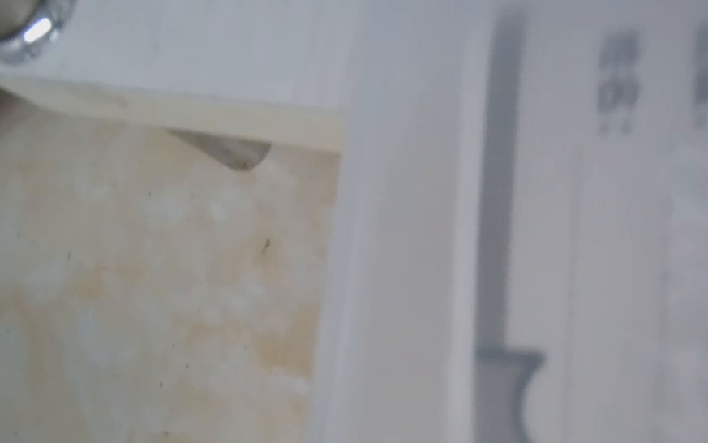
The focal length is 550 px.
- Is the spot at pixel 313,197 out past 30 cm from the camera? Reply YES or NO.
= NO
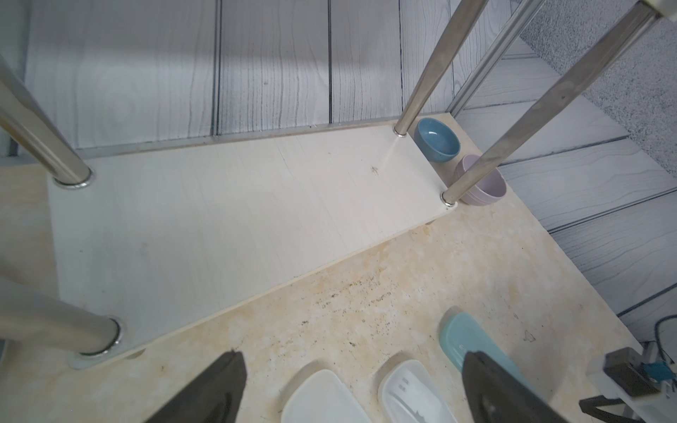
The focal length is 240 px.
- Is the spot at pixel 477,173 out past 47 cm from the camera? Reply YES or NO.
= NO
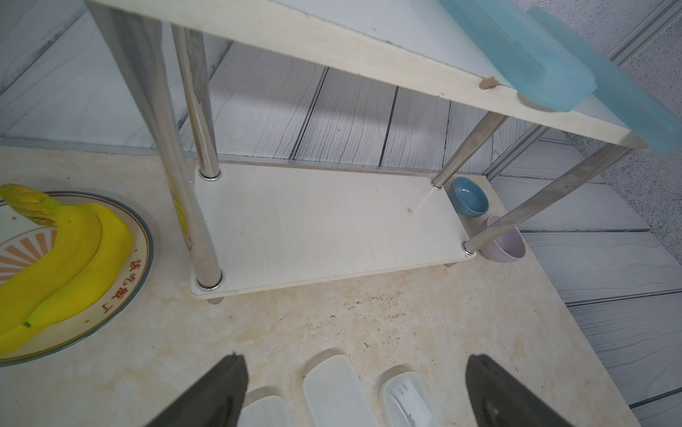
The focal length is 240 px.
- Is the spot at pixel 295,145 out past 100 cm from the camera? Reply YES or NO.
= NO
